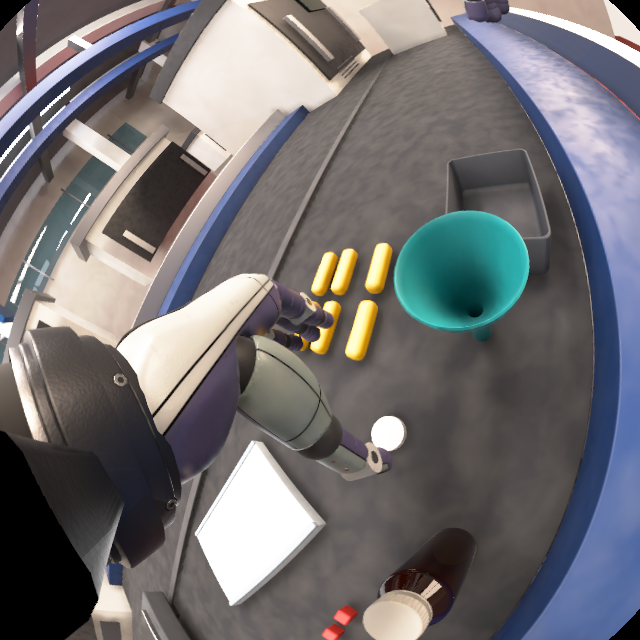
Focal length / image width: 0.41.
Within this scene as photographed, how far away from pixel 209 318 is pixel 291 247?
0.49 m

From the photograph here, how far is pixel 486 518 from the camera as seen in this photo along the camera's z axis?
143 mm

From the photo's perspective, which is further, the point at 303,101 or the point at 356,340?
the point at 303,101

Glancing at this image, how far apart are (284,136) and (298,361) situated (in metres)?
1.45

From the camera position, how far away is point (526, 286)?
0.676ft

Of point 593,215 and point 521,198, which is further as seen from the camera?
point 521,198

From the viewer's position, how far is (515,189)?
244 mm

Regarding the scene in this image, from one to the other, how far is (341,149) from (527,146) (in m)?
0.52

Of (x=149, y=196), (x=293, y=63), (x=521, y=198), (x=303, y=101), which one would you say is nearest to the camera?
(x=521, y=198)

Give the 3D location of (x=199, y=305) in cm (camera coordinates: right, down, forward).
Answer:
(-4.1, -0.5, 8.3)

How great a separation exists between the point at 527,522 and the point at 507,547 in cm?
2.8

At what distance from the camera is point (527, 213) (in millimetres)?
224

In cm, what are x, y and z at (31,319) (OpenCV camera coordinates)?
(-239.4, -0.4, 118.9)

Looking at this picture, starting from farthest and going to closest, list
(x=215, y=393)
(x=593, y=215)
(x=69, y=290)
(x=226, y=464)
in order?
(x=69, y=290)
(x=226, y=464)
(x=593, y=215)
(x=215, y=393)

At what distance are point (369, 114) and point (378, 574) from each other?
1052 mm

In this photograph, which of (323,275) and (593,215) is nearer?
(593,215)

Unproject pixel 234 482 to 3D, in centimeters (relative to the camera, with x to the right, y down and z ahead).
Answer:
(-13.0, 24.6, 32.6)

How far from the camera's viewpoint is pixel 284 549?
0.738ft

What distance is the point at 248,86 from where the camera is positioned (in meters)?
1.11

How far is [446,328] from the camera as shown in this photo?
13.5 centimetres

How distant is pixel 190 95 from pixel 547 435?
2.28 meters

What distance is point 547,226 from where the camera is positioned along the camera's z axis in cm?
15.7

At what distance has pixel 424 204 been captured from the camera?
345mm
